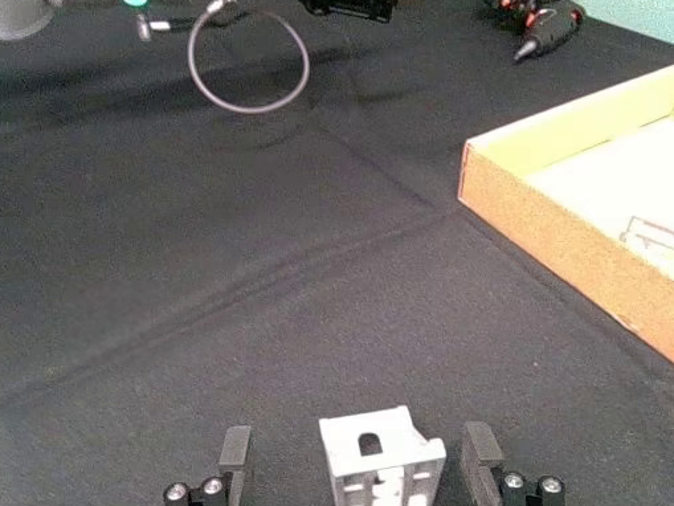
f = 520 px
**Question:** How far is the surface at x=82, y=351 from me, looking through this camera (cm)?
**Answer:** around 24.4 cm

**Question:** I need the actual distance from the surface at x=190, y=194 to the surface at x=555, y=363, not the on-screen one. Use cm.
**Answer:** around 23.4 cm

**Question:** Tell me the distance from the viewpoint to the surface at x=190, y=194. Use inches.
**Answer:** around 13.2 in

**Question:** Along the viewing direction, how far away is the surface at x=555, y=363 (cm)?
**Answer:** around 23.5 cm

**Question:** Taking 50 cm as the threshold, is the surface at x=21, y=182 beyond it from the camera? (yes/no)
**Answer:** no

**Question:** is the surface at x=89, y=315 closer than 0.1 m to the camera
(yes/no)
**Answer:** no

